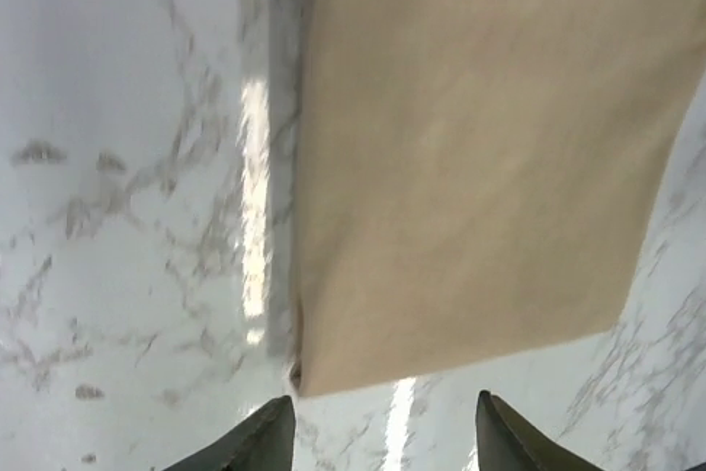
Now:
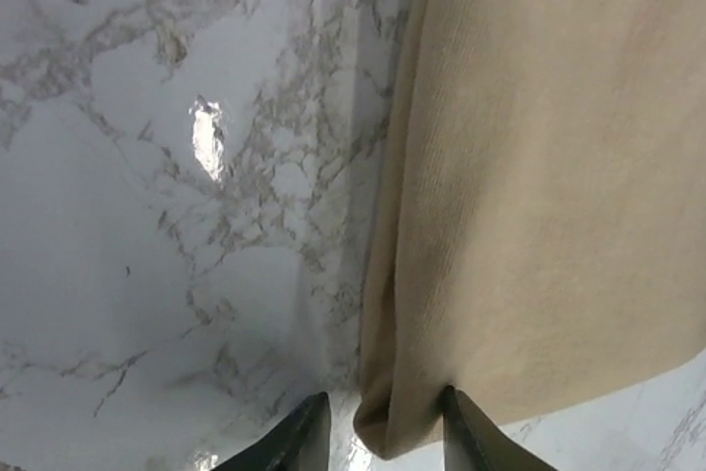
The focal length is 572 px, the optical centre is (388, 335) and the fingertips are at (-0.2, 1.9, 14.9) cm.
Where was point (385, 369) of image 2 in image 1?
[305, 343]
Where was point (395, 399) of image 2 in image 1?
[305, 363]
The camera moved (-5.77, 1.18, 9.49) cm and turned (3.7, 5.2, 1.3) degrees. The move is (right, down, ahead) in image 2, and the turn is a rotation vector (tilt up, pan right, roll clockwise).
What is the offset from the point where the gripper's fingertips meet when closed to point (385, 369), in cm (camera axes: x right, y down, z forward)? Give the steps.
Same point in image 1: (305, 343)
Lens distortion: small
With the camera's turn undone = (305, 343) rotated by (-3.7, -5.2, -1.3) degrees = (251, 383)
Parallax in x = 251 − 385 = -134 px
Pixels from centre = 251 − 388 = -137 px
Depth = (focal length × move right − pixels from centre × move ahead) / parallax = (572 × (-5.77) − (-137) × 9.49) / (-134) = (-3300.44 − (-1300.13)) / (-134) = -2000.31 / (-134) = 14.9 cm
Right of the camera = (x − centre x) × depth / focal length = (385 − 388) × 14.9 / 572 = -0.1 cm
Down from the camera = (y − centre y) × depth / focal length = (369 − 335) × 14.9 / 572 = 0.9 cm
Offset = (right, down, depth) − fingertips = (-0.1, 0.9, 14.9) − (-0.2, 1.9, 14.9) = (0.1, -1.0, 0.0) cm
Is that point where the fingertips would close? maybe
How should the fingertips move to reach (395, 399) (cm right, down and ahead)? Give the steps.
Same point in image 1: (305, 363)
Lens distortion: small
With the camera's turn undone = (305, 363) rotated by (-3.7, -5.2, -1.3) degrees = (252, 404)
Parallax in x = 252 − 395 = -143 px
Pixels from centre = 252 − 388 = -136 px
Depth = (focal length × move right − pixels from centre × move ahead) / parallax = (572 × (-5.77) − (-136) × 9.49) / (-143) = (-3300.44 − (-1290.64)) / (-143) = -2009.8 / (-143) = 14.1 cm
Right of the camera = (x − centre x) × depth / focal length = (395 − 388) × 14.1 / 572 = 0.2 cm
Down from the camera = (y − centre y) × depth / focal length = (399 − 335) × 14.1 / 572 = 1.6 cm
Offset = (right, down, depth) − fingertips = (0.2, 1.6, 14.1) − (-0.2, 1.9, 14.9) = (0.4, -0.3, -0.8) cm
Is that point where the fingertips would close? yes
